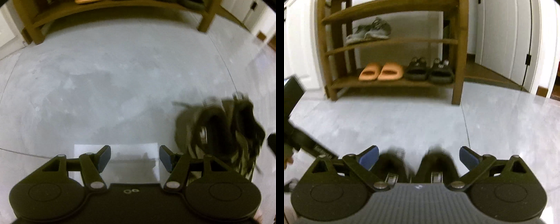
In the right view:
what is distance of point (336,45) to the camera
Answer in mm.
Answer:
586
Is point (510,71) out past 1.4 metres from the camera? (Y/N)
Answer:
N
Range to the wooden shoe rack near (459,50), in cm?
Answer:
45.8
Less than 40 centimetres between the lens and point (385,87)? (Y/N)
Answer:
N
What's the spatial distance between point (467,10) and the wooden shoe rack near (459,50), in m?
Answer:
0.177
